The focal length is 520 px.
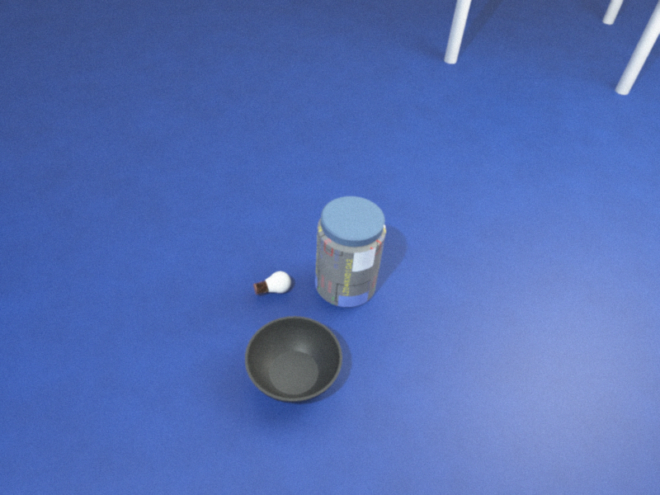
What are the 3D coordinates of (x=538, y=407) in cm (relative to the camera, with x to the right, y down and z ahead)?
(24.8, 19.0, 62.4)

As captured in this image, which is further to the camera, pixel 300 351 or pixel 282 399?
pixel 300 351

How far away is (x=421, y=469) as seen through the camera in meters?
0.567

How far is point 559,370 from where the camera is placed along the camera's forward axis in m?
0.661

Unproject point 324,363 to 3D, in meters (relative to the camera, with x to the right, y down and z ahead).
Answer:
(-0.007, 0.141, 0.638)

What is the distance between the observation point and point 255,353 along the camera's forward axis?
0.627 metres

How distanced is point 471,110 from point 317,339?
2.134ft

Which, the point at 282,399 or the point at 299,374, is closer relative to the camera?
the point at 282,399

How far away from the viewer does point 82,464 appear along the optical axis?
553 mm

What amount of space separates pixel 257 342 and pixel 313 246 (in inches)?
8.03

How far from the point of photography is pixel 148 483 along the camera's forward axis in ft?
1.784

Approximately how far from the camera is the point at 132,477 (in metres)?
0.547

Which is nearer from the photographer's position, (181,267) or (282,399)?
(282,399)

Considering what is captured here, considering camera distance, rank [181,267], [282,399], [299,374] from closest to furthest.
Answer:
[282,399]
[299,374]
[181,267]

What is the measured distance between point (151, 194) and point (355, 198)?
0.371 metres

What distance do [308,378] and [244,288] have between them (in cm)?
16.7

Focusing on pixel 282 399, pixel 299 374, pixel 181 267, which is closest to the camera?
pixel 282 399

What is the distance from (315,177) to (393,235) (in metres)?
0.182

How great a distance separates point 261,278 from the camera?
73.9 centimetres

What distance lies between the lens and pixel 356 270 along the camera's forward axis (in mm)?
650

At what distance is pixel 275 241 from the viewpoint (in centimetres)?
79.0

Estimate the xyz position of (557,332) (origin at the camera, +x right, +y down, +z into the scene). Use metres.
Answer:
(0.304, 0.114, 0.700)

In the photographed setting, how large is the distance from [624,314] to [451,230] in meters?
0.267
